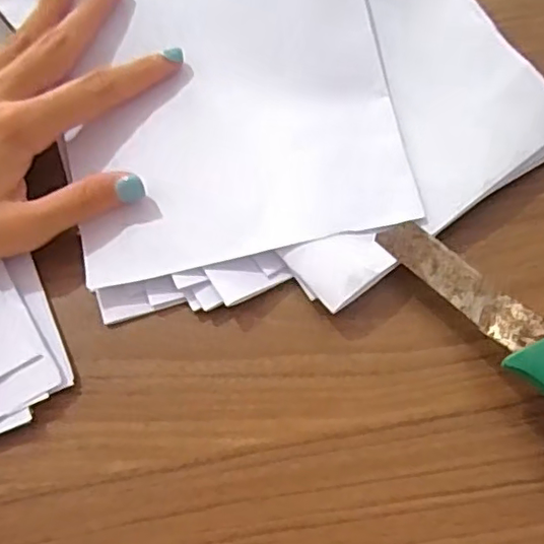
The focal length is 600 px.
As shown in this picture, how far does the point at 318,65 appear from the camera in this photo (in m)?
0.30

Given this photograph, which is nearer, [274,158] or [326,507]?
[326,507]

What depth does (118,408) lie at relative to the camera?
0.801 ft

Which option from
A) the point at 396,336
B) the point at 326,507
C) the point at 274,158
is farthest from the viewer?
the point at 274,158

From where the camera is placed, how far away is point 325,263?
256mm

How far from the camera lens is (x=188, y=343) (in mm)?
257

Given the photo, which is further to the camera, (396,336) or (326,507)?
(396,336)

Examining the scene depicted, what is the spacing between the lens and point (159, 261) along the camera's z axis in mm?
266

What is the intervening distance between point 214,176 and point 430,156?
0.10 m

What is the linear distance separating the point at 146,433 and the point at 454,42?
22.6 cm

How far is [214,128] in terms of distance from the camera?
0.957 ft

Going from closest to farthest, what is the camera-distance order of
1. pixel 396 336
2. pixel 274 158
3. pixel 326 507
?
1. pixel 326 507
2. pixel 396 336
3. pixel 274 158

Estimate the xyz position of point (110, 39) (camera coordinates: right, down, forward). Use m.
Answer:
(-0.074, -0.103, 0.305)

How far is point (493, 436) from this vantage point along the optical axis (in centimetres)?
23.5

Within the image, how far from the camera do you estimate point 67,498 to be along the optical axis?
230 millimetres

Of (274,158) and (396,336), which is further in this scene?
(274,158)

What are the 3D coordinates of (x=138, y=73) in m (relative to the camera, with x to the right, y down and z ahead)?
(-0.059, -0.084, 0.292)

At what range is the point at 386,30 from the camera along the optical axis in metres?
0.30

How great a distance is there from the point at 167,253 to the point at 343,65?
11.9 cm

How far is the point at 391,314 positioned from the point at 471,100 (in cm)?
10.5

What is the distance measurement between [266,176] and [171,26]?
0.295ft

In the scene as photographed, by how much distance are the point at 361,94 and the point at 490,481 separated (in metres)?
0.18

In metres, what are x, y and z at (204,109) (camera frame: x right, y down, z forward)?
(-0.030, -0.071, 0.296)
